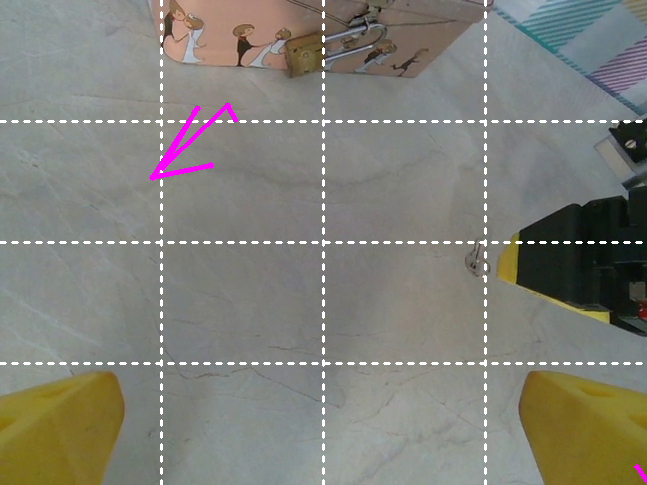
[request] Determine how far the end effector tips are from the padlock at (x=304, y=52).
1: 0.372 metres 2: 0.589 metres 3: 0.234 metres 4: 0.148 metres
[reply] 3
